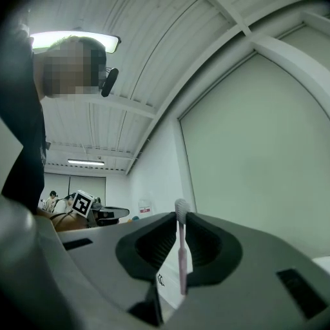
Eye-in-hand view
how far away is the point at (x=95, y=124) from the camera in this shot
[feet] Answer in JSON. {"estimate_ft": 6}
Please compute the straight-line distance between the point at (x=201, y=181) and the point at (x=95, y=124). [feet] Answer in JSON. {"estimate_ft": 8}
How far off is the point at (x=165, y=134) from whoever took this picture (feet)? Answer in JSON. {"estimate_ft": 5}
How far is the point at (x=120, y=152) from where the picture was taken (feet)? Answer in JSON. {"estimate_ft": 10}
